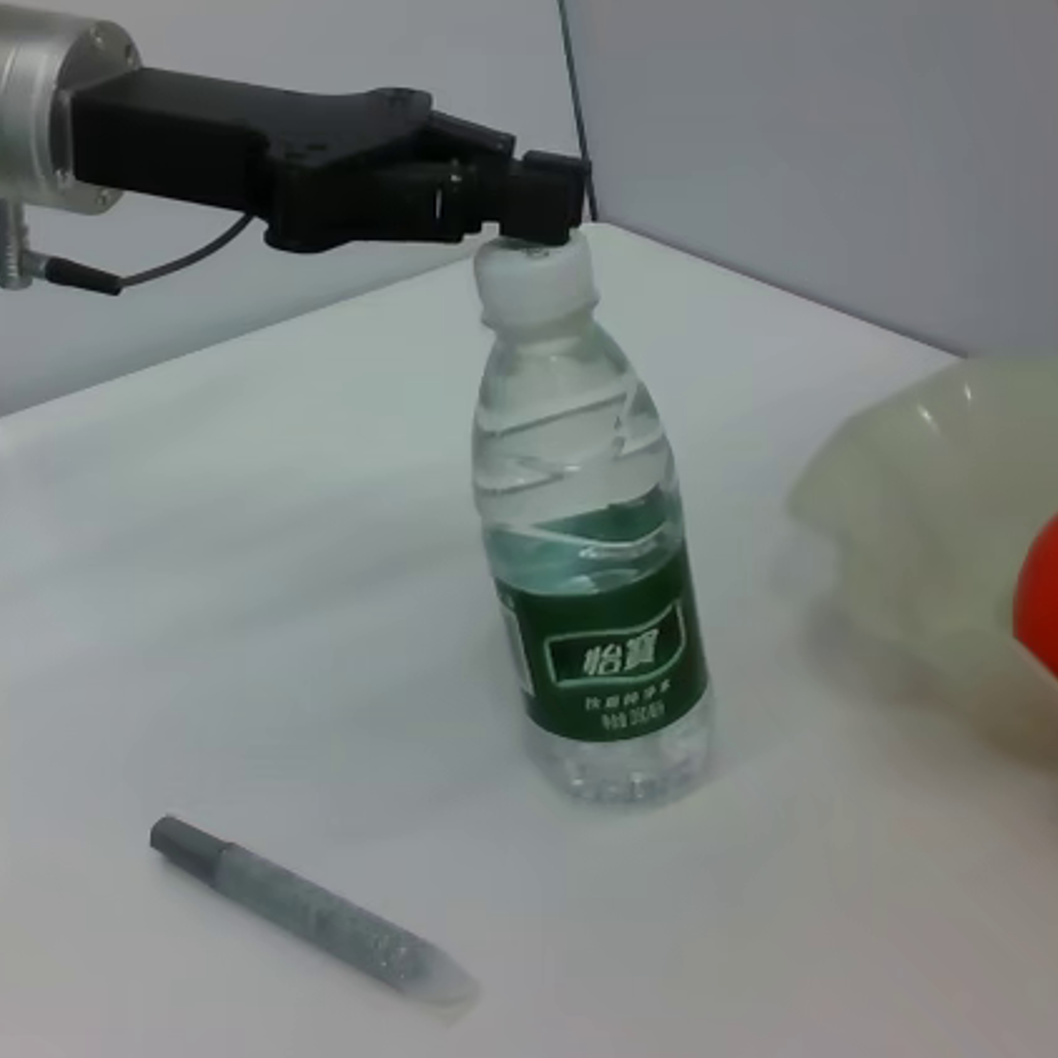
Would you mind estimating how wide the bottle is (cm)?

~5.9 centimeters

Work out how long the bottle is. (Unit: cm)

~17.6 centimeters

Would you say the bottle or the fruit plate is farther from the camera?

the fruit plate

How long would a straight line from the bottle at pixel (595, 582) to the fruit plate at pixel (908, 507) be (cm)?

~16.1 centimeters

From where this photo was taken, how far away is the glue (cm)?

~43.7 centimeters

